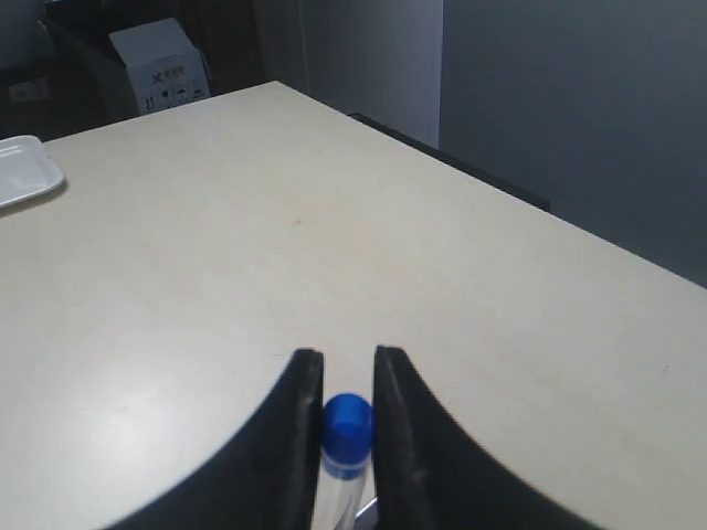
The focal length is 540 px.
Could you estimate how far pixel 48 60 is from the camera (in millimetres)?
1709

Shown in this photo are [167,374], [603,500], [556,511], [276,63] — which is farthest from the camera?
[276,63]

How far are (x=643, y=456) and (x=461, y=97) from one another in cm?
82.5

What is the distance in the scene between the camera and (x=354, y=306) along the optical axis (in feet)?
1.44

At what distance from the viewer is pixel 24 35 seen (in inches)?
64.42

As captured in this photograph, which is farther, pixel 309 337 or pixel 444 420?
pixel 309 337

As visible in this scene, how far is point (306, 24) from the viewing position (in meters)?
1.53

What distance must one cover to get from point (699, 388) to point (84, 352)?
42.9cm

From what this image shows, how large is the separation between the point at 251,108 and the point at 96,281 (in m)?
0.43

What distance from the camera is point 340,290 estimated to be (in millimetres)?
456

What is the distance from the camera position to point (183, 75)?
5.137 ft

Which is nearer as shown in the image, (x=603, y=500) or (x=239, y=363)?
(x=603, y=500)

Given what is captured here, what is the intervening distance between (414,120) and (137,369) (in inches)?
37.63

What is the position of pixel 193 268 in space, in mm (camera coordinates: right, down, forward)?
(-144, 24, 494)

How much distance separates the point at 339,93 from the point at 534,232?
1089mm

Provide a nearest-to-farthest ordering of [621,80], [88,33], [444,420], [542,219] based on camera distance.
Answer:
[444,420] < [542,219] < [621,80] < [88,33]

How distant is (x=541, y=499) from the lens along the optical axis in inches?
2.62

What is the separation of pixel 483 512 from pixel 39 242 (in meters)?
0.58

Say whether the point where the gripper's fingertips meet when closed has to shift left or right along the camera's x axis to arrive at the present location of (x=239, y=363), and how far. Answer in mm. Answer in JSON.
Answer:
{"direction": "left", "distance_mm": 81}

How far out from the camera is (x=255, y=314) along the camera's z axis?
0.44 meters

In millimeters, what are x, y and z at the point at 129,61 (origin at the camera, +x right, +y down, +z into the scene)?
(-592, -483, 1461)

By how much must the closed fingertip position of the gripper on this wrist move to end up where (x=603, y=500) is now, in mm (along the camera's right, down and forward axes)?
(136, 107, 176)

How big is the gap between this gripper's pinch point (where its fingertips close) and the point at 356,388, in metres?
0.26

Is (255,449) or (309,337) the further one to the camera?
(309,337)

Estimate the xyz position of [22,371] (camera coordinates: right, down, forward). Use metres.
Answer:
(-0.240, 0.094, 0.400)

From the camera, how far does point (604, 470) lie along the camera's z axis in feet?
1.02

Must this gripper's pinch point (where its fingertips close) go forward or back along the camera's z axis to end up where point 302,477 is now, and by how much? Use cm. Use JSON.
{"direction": "back", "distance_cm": 4.5}
